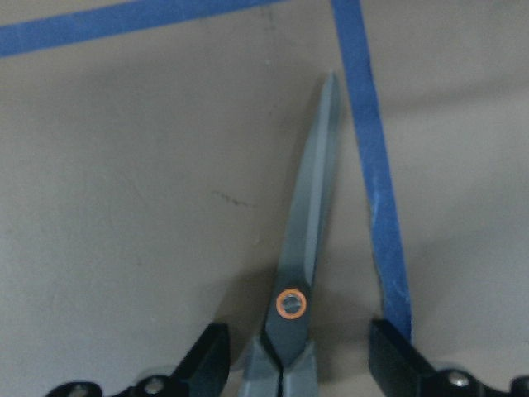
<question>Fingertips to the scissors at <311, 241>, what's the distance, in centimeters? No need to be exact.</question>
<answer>5 cm, roughly.</answer>
